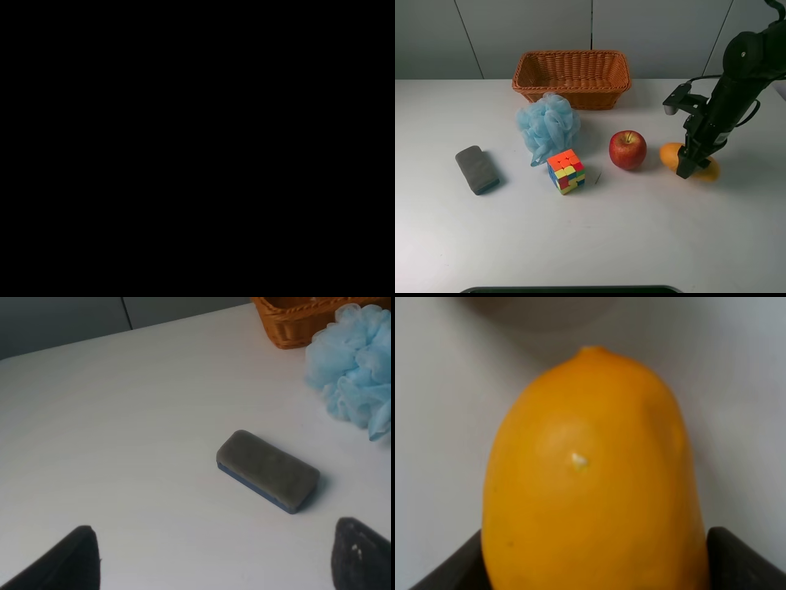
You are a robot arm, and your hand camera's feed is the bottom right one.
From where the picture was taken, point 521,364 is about 14.5 centimetres away.
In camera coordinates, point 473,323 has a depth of 14.1 centimetres.
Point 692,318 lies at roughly 13.7 centimetres from the camera.
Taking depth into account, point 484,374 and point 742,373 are 10.1 centimetres apart.
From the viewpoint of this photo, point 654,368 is 14.4 centimetres away.
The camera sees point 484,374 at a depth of 14.7 centimetres.
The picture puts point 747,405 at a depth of 14.7 centimetres.
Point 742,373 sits 14.3 centimetres from the camera.
